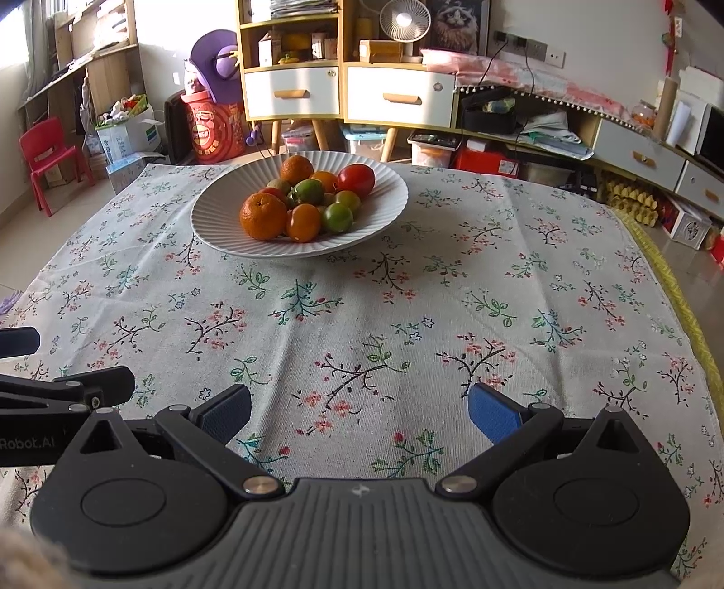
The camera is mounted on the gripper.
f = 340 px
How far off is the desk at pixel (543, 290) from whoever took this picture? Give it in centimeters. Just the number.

25.4

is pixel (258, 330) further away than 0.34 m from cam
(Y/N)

N

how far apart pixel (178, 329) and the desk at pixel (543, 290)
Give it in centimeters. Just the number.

29.9

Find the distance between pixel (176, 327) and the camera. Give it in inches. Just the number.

9.4

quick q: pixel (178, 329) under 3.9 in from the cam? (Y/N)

N

